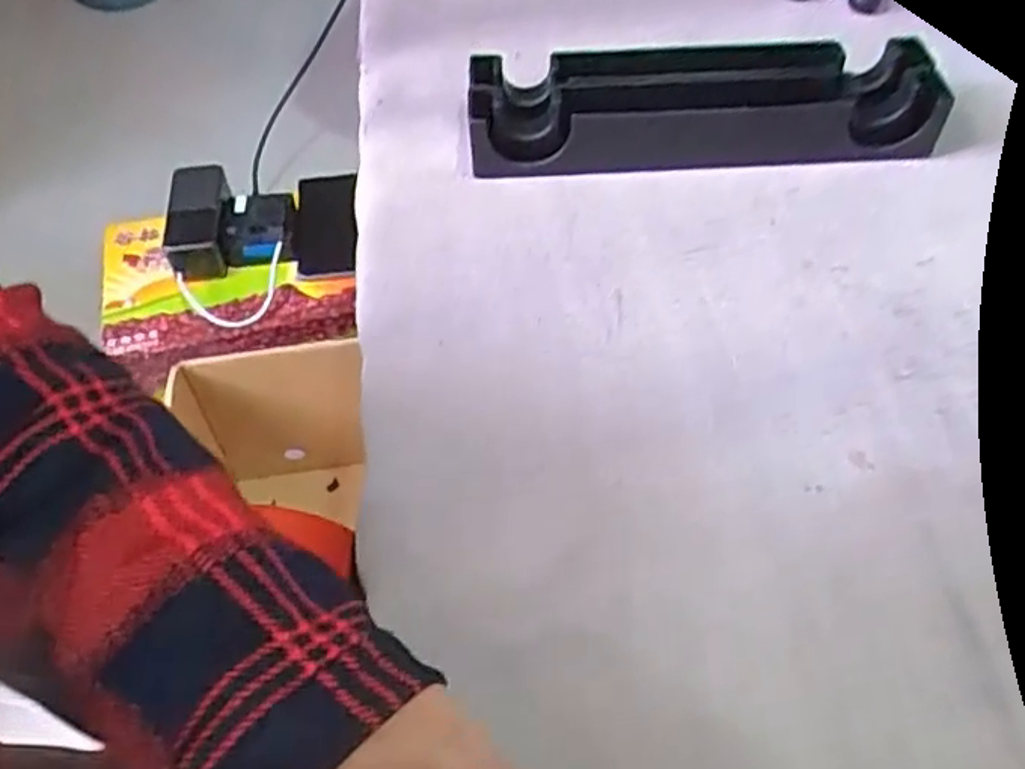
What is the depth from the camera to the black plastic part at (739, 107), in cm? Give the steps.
Edge pixels: (469, 122), (955, 101)
Real size across the view ~ 21.7 cm
Size in the image = sqrt((955 - 469)**2 + (122 - 101)**2) = 486 px
Focal length ~ 890 px
Distance from the camera = focal length * real size / size in the image = 890 * 21.7 / 486 = 39.7 cm
